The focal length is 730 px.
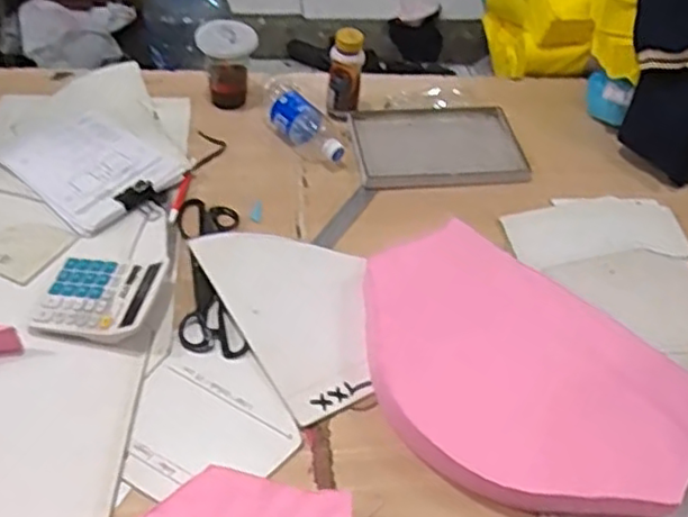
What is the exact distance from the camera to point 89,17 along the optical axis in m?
2.377

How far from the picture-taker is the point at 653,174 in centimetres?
122.3

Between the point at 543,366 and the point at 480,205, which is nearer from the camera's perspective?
the point at 543,366

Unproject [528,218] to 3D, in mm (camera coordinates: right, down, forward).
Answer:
(269, -58, 1069)

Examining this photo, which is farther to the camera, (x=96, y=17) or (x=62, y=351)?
(x=96, y=17)

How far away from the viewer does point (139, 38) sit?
249.1cm

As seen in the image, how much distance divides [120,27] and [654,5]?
184.6cm

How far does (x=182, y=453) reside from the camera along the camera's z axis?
0.778m

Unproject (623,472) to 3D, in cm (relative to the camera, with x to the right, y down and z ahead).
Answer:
(28.3, 21.7, 74.4)

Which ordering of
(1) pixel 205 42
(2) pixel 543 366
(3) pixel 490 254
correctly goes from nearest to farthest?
1. (2) pixel 543 366
2. (3) pixel 490 254
3. (1) pixel 205 42

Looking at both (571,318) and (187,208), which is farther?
(187,208)

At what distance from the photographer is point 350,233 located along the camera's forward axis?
101.4 cm

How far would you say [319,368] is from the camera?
855 mm

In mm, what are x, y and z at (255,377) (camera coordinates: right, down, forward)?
(-102, 137, 846)

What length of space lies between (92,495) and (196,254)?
0.334m

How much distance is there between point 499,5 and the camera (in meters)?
1.673

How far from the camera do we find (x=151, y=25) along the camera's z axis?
2478mm

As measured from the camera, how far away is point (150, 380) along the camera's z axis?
83.1 cm

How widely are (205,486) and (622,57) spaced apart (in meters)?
0.920

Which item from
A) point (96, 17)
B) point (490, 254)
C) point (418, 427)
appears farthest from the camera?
point (96, 17)

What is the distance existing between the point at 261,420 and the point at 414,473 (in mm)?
176

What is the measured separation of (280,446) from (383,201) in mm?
415

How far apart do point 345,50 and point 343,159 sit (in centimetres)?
17.0
